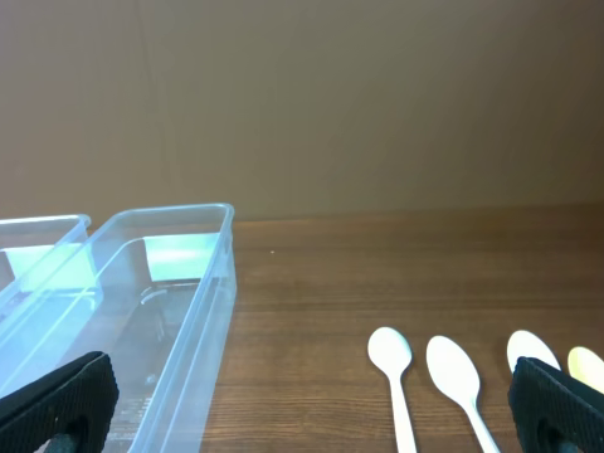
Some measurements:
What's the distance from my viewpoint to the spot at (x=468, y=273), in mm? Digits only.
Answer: 462
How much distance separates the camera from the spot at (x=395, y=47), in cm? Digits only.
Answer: 52.9
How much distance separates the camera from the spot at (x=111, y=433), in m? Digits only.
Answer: 0.306
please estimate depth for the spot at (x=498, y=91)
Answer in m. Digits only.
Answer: 0.550
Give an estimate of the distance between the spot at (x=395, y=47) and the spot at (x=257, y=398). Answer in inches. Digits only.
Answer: 17.8
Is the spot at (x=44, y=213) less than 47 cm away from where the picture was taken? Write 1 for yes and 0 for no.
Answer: 0
